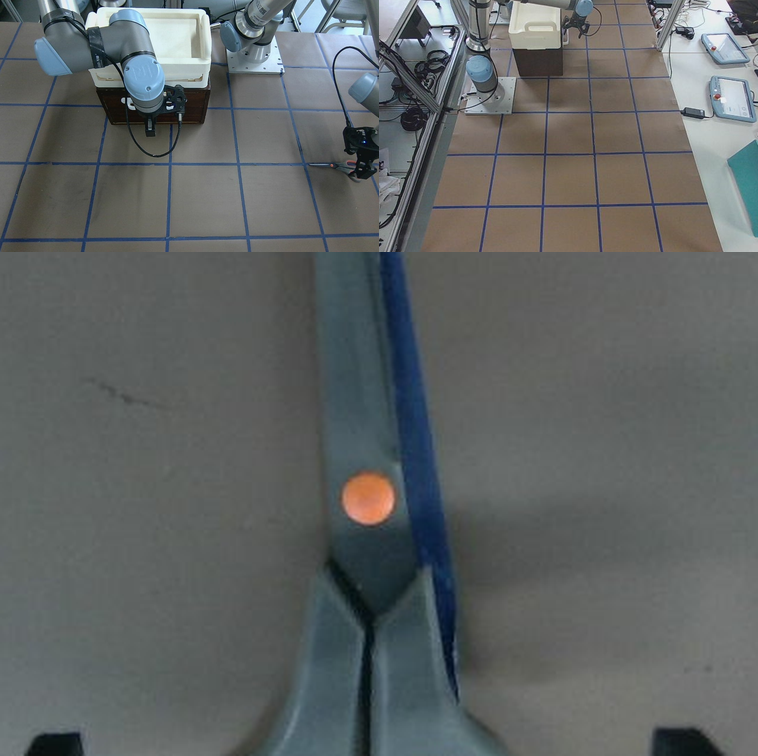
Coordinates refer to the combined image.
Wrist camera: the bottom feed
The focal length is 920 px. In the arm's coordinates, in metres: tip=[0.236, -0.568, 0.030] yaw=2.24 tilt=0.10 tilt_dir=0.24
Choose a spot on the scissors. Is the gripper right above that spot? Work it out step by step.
Scissors: pixel (375, 596)
Spot straight below the gripper: (356, 684)
Gap right in the picture ≈ 0.004 m
Gap up in the picture ≈ 0.018 m
Picture right, in the arm's axes = (cos(yaw), sin(yaw)) = (cos(2.24), sin(2.24)) = (-0.620, 0.784)
Picture up, in the arm's axes = (-sin(yaw), cos(yaw)) = (-0.784, -0.620)
Move = gap right × picture right + gap up × picture up = 0.004 × (-0.620, 0.784) + 0.018 × (-0.784, -0.620) = (-0.017, -0.008) m
Goal = tip + move = (0.236, -0.568) + (-0.017, -0.008) = (0.219, -0.576) m
Distance to move = √((-0.017)² + (-0.008)²) = 0.019 m
Lined up (within 0.02 m)? 0.019 < 0.02, so yes
